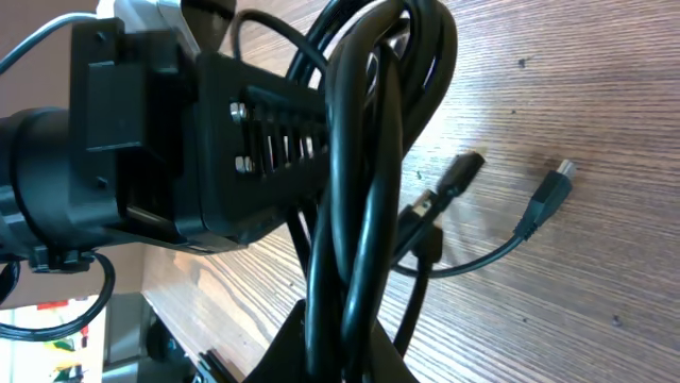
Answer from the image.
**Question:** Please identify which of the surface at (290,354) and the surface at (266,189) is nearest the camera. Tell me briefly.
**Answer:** the surface at (290,354)

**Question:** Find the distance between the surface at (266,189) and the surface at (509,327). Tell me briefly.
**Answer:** Approximately 20cm.

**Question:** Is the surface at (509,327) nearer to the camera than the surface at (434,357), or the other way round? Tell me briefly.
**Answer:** The closer one is the surface at (509,327).

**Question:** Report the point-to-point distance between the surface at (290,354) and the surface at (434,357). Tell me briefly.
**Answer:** My estimate is 24cm.

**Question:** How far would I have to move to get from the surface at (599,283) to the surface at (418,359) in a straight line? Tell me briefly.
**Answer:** Just about 15cm.

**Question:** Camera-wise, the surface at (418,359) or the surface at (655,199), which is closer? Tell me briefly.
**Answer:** The surface at (655,199) is the nearer one.

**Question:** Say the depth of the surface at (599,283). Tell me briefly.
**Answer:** Its depth is about 19cm.

